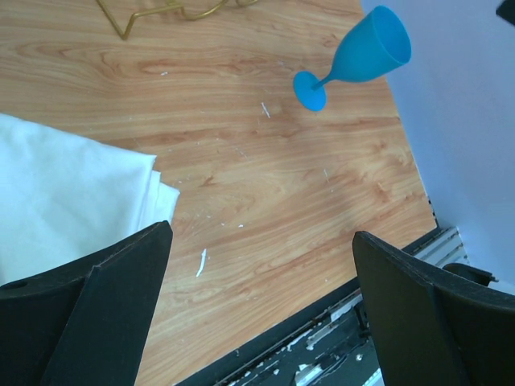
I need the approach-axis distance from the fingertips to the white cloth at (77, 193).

about 10.9 centimeters

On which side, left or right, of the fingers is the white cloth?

left

